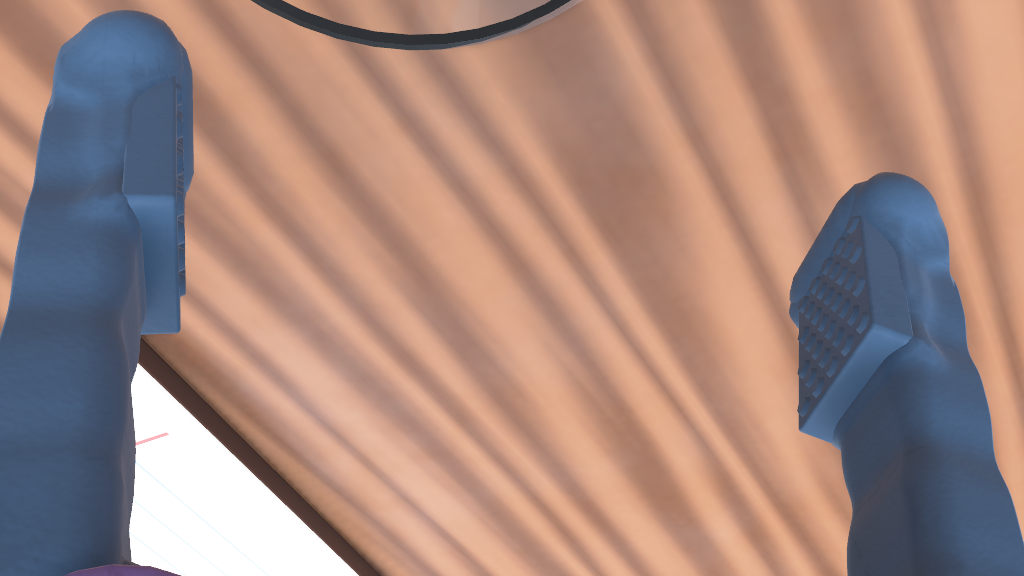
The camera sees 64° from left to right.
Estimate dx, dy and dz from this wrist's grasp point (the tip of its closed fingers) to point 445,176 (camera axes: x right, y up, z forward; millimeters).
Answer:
(-20, 13, 100)

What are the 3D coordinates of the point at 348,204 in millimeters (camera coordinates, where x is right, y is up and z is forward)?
(-47, 24, 240)

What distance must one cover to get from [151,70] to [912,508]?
0.347 ft

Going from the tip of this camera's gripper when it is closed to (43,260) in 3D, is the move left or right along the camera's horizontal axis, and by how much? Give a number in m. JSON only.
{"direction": "left", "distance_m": 0.048}

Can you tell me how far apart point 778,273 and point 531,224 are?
3.13 inches

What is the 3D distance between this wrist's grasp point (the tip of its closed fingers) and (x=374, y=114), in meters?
0.10

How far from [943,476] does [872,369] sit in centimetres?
2.2

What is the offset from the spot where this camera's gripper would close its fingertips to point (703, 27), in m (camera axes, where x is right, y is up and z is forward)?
(0.046, 0.046, 0.072)

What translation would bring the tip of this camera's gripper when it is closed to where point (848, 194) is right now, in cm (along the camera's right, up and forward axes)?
(5.2, -0.4, -0.3)

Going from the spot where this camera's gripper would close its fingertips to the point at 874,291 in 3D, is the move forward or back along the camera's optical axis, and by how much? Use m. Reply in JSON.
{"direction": "back", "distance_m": 0.023}

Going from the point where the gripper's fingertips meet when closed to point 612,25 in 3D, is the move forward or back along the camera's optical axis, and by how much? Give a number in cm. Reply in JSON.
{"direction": "forward", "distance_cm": 7.2}

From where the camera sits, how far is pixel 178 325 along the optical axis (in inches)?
4.12

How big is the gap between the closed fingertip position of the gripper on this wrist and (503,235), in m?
0.11

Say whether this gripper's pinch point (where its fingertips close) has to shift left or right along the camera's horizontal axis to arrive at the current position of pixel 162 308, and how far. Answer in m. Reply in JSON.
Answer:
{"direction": "left", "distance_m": 0.045}

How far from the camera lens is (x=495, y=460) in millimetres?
317

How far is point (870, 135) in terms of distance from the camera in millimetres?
226

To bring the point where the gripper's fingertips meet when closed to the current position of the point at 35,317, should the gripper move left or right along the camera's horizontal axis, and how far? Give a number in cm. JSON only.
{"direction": "left", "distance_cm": 4.6}

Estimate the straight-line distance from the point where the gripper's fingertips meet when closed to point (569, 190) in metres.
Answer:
0.10

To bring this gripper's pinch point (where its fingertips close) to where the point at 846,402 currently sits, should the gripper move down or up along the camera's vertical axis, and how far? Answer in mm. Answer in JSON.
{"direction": "down", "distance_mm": 35}

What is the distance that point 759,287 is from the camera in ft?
0.86
